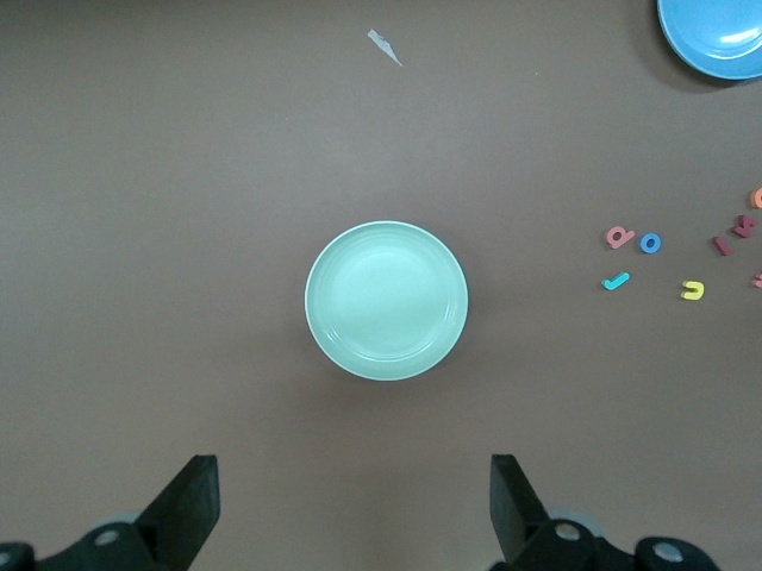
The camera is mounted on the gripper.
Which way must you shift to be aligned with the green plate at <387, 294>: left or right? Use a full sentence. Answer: The green plate at <387, 294> is positioned to the gripper's right.
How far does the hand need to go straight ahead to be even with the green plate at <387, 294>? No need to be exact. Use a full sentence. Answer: Counting only the direction the gripper points, the green plate at <387, 294> is ahead of the jaw tips by 42 centimetres.
